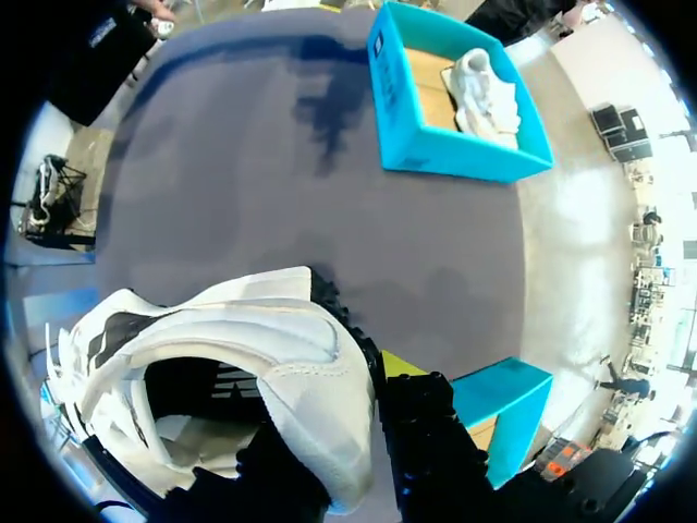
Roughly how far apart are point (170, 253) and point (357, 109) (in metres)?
0.413

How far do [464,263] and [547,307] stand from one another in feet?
1.143

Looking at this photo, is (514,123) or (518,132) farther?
(518,132)

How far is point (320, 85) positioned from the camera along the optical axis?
0.326 meters

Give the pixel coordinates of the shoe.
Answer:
(235, 333)

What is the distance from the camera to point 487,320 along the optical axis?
41.6cm

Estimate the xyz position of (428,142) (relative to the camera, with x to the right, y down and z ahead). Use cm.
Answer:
(8.2, -16.0, 25.3)

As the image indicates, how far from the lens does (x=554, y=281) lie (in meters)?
0.479

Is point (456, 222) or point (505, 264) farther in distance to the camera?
point (505, 264)

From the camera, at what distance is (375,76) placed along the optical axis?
0.324 metres

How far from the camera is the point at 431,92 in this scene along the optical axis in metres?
0.369

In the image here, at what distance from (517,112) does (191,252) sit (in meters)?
0.667

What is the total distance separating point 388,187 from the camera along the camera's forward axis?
0.360 metres

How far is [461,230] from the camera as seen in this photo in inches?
15.48

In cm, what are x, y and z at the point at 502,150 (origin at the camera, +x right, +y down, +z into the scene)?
(19.9, -16.8, 25.4)

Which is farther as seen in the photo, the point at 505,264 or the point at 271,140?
the point at 505,264

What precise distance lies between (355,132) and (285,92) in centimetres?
16.2

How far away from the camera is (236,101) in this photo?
29.4cm
